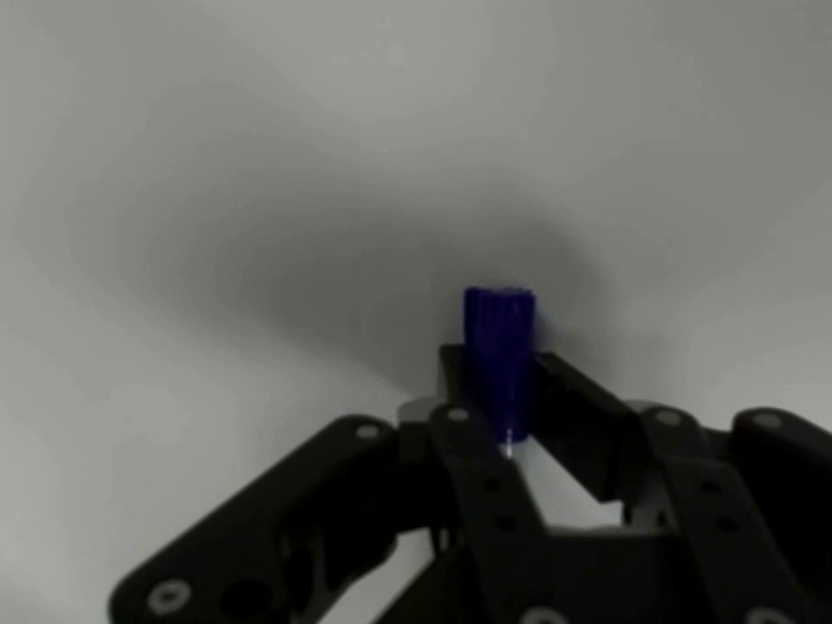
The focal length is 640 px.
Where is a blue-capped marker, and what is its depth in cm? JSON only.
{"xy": [498, 308], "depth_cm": 15.5}
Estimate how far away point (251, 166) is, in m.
0.16
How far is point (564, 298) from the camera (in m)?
0.17
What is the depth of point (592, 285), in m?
0.17
